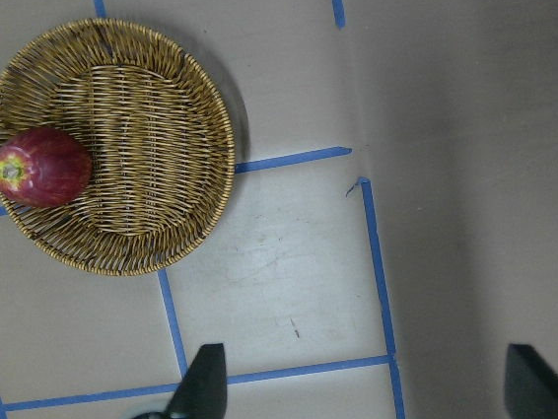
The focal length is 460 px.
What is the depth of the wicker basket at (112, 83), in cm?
44.0
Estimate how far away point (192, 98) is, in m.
0.457
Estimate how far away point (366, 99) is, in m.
0.461
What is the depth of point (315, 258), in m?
0.490
